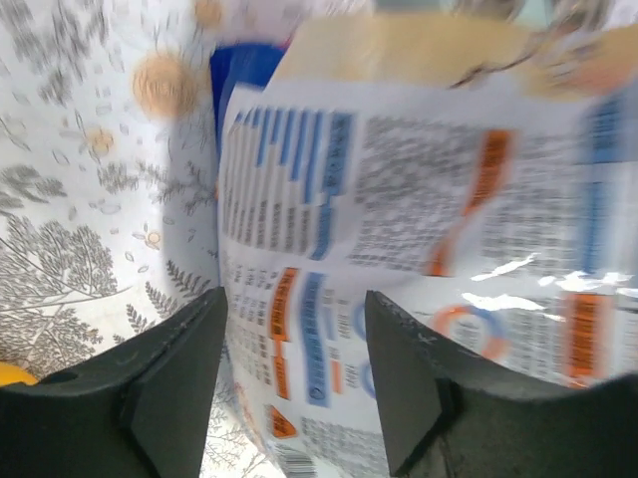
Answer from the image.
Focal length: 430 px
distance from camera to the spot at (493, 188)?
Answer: The spot at (493, 188) has a depth from the camera of 157 mm.
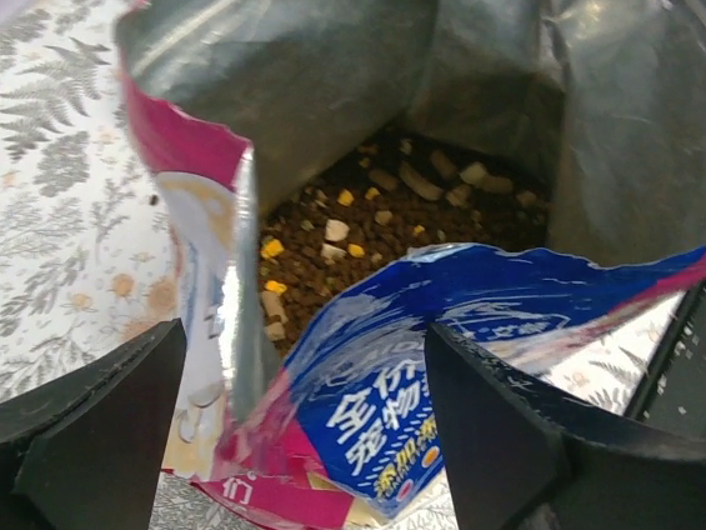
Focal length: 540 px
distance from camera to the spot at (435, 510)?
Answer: The spot at (435, 510) has a depth from the camera of 388 mm.
